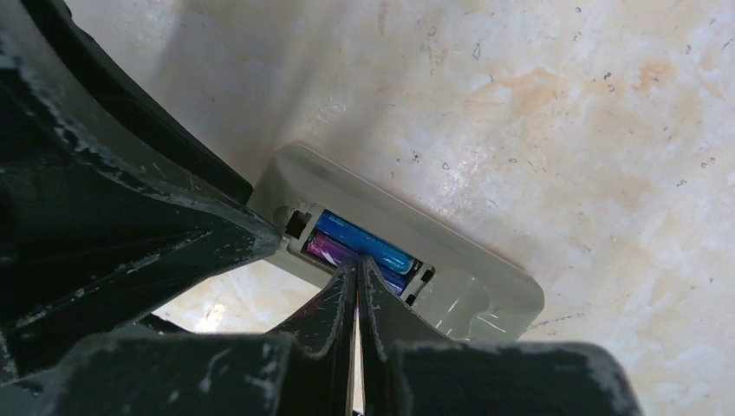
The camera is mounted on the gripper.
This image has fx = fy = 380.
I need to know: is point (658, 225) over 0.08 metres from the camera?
Yep.
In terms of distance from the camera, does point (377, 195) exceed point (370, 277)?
Yep.
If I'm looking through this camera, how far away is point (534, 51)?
0.146 metres.
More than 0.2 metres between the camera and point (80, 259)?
Nope.
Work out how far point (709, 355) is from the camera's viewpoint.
0.191 metres.
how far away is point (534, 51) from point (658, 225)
0.099 metres.
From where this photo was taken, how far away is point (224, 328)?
0.183 metres.
